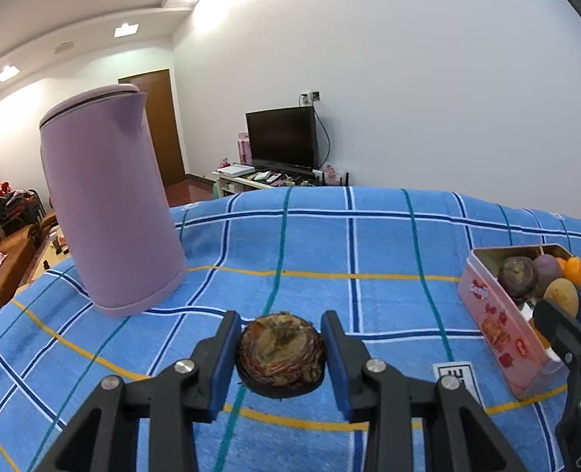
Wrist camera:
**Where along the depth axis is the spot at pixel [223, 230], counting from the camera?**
12.8 inches

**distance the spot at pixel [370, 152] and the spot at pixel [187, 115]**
125.4 inches

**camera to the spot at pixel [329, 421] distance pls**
5.0 inches

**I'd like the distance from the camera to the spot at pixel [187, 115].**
135.3 inches

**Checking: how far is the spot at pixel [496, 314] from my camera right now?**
6.2 inches

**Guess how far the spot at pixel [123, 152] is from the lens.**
7.4 inches

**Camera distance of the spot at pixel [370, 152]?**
58.1 inches

